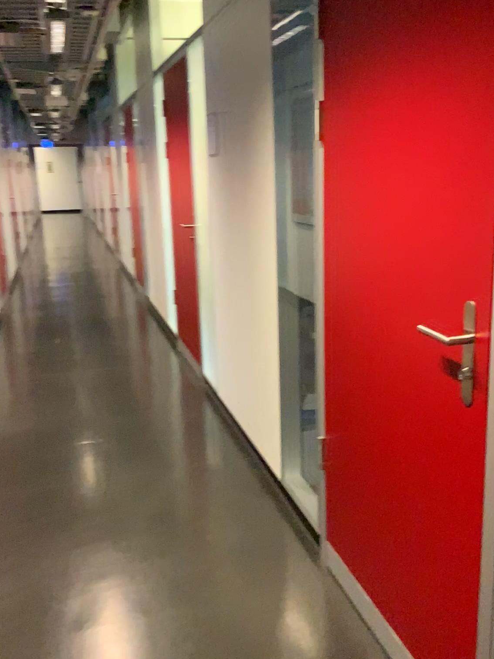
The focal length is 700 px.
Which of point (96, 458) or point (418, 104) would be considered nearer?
point (418, 104)

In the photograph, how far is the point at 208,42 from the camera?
3.35 m

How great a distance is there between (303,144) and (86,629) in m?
1.86

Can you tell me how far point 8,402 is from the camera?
430cm

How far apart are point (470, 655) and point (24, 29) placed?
13.1ft

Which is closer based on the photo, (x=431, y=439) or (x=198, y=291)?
(x=431, y=439)

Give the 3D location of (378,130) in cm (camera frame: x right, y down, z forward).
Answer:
(34, -52, 182)

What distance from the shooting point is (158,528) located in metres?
2.85

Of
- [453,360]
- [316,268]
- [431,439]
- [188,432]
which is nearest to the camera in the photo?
[453,360]

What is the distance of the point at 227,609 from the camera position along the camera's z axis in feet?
7.63

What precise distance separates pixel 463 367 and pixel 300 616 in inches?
45.8

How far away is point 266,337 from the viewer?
3027 mm

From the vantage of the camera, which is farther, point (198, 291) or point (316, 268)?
point (198, 291)

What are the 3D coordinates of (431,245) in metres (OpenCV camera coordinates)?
(0.43, -0.19, 1.62)

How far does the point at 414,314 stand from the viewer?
68.6 inches

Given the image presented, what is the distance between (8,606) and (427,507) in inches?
58.6

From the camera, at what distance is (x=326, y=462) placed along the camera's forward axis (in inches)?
96.8

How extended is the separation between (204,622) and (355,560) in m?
0.53

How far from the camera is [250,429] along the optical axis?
3446 mm

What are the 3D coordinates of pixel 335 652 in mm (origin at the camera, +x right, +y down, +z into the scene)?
(266, 967, 2105)

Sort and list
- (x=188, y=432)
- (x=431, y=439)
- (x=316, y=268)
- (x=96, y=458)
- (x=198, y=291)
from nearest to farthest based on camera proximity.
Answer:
(x=431, y=439)
(x=316, y=268)
(x=96, y=458)
(x=188, y=432)
(x=198, y=291)

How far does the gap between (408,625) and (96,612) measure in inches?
40.3

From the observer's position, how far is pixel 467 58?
141 cm
